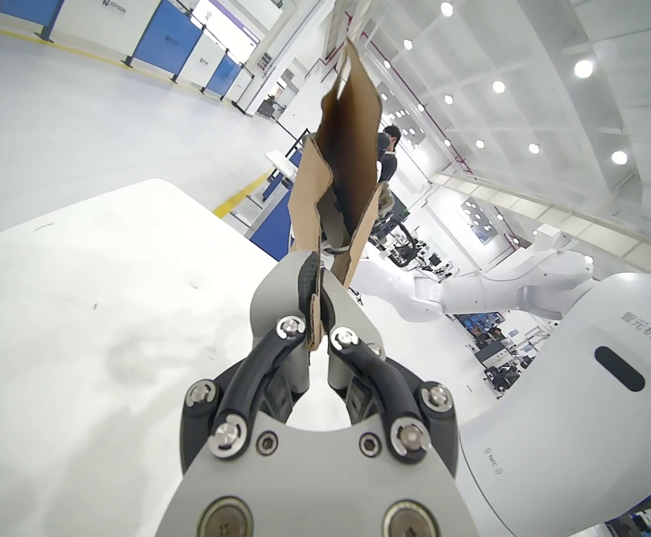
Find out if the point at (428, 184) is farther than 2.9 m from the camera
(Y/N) Y.
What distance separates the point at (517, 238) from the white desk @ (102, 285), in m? 7.91 m.
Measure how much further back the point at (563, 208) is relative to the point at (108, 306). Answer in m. 4.35 m.
